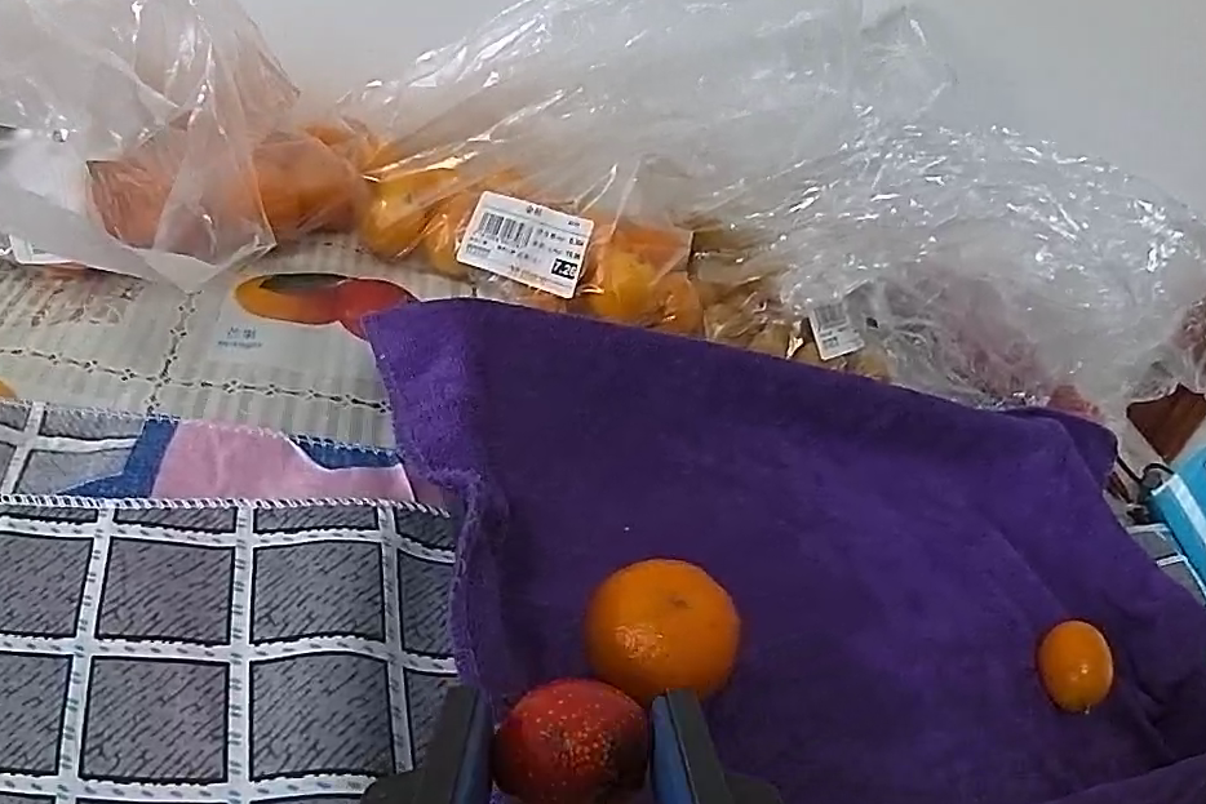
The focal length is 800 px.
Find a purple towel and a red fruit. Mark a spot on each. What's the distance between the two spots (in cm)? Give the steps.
Purple towel: at (894, 542), depth ≈ 30.6 cm
Red fruit: at (571, 753), depth ≈ 11.2 cm
Offset across the image ≈ 13.5 cm
Depth offset = 30.6 - 11.2 = 19.4 cm
Straight-line distance = √(offset across the image² + depth offset²) = √(13.5² + 19.4²) = 23.6 cm
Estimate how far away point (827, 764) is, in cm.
21.8
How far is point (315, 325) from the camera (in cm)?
29.2
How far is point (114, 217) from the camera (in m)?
0.241
